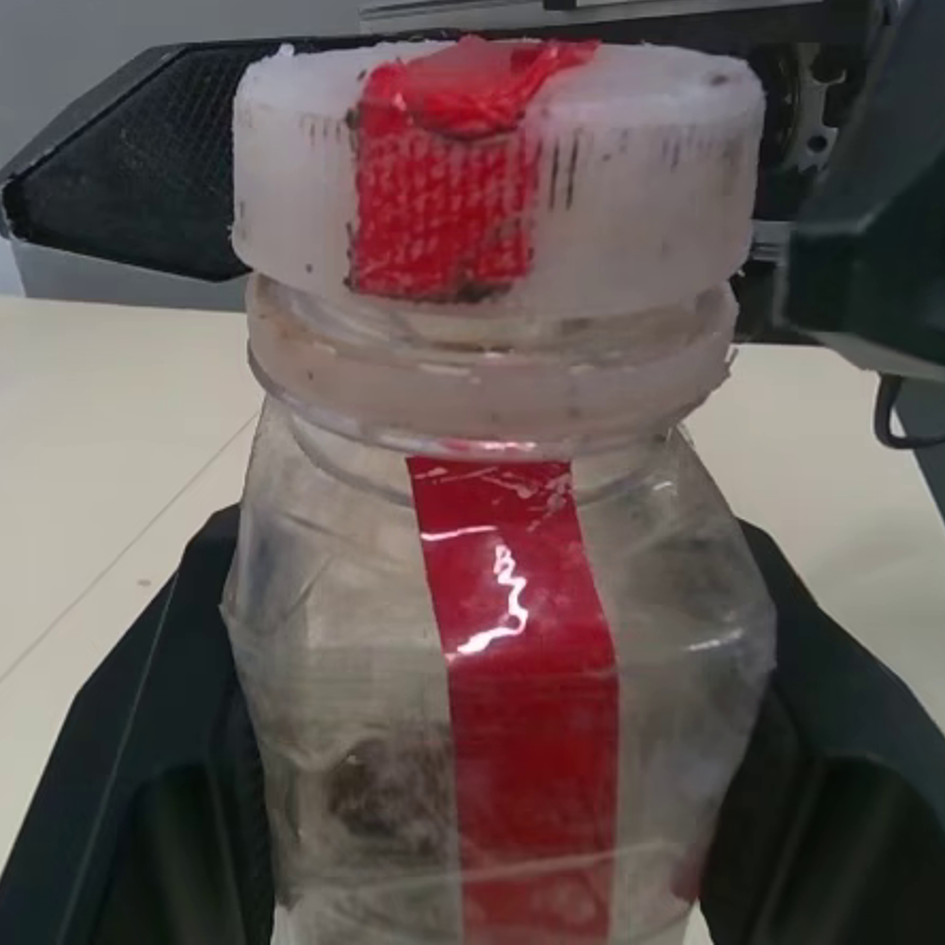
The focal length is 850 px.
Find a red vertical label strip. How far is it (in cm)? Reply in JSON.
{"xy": [528, 652], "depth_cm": 5.6}
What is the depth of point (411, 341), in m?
0.058
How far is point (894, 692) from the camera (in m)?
0.062
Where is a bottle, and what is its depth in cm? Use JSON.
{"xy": [501, 614], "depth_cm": 5.7}
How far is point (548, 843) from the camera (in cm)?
6.1
